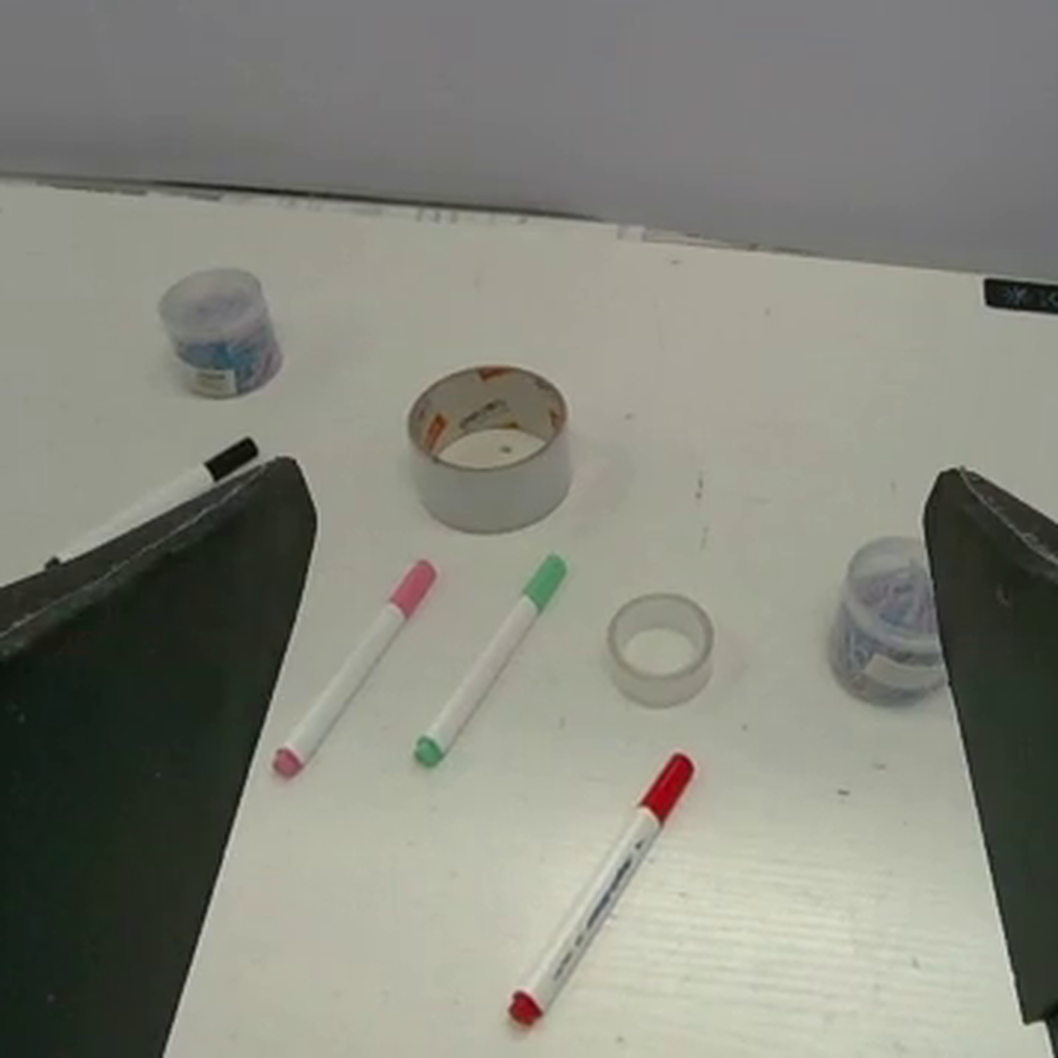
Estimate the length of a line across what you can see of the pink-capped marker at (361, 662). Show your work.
Physical size ~ 12.1 cm
Edges: (280, 775), (431, 566)
Apparent size = sqrt((431 - 280)**2 + (775 - 566)**2) = 258 px
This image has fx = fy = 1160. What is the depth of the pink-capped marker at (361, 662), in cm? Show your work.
Distance = focal length * physical size / apparent size = 1160 * 12.1 / 258 = 54.4 cm
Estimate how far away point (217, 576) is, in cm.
12.0
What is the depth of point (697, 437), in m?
0.66
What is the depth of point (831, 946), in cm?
44.6
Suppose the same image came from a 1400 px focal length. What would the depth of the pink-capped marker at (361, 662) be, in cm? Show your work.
Distance = focal length * physical size / apparent size = 1400 * 12.1 / 258 = 65.7 cm
